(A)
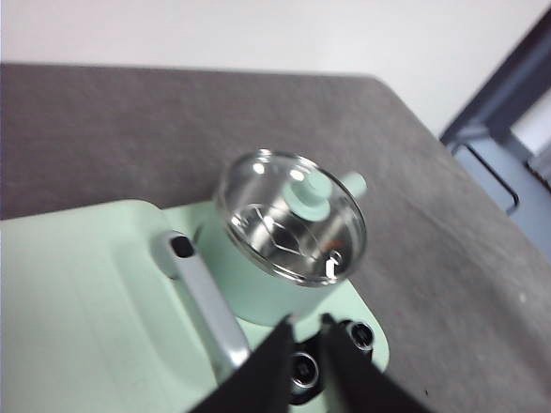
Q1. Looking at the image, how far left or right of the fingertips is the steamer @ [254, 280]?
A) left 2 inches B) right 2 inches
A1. A

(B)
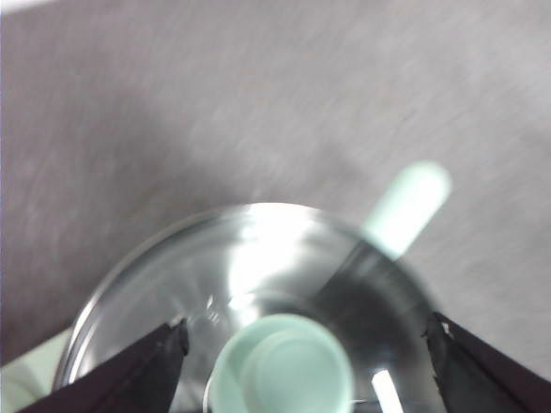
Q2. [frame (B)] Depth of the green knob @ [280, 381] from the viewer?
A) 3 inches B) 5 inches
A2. B

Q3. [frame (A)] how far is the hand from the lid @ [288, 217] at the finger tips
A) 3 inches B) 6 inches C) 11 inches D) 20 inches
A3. C

